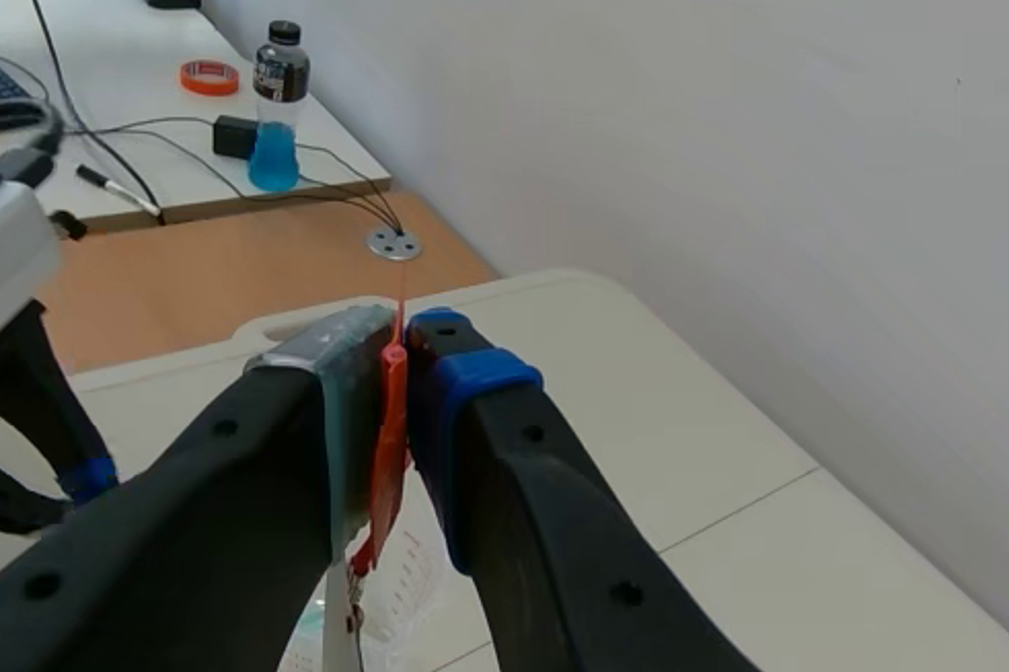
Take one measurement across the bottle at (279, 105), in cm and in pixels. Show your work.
True size ≈ 23.2 cm
Opposite edges: (276, 190), (283, 22)
Size in the image = √((283 − 276)² + (190 − 22)²) = 168 px
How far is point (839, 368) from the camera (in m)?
0.723
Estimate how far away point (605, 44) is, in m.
0.862
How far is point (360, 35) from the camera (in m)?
1.256
